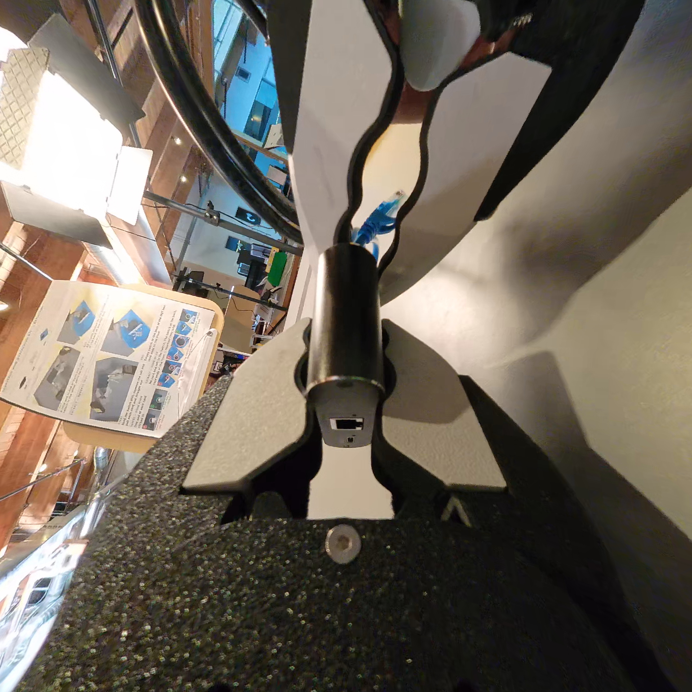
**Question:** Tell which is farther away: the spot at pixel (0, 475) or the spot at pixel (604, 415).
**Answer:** the spot at pixel (0, 475)

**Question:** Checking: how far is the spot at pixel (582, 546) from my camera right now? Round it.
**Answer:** 5 centimetres

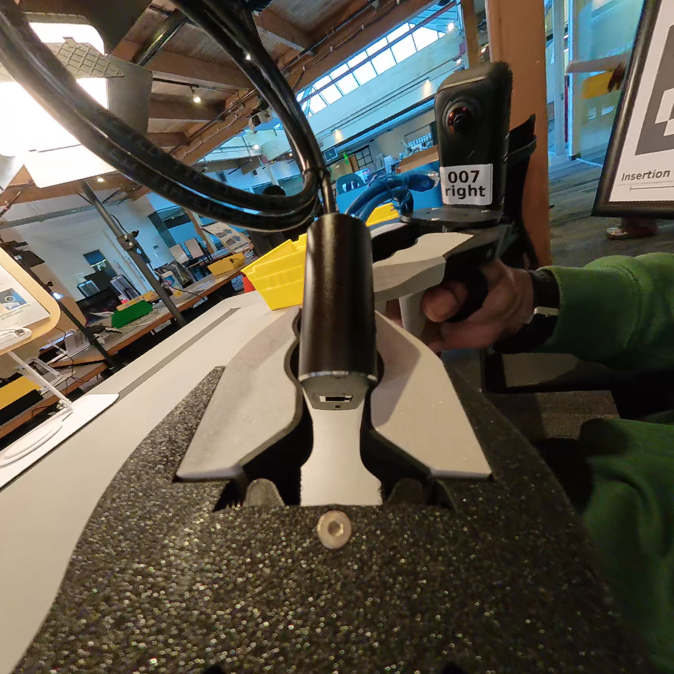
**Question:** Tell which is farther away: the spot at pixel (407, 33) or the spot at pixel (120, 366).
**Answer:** the spot at pixel (407, 33)

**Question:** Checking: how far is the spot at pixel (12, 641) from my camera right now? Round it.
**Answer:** 19 centimetres

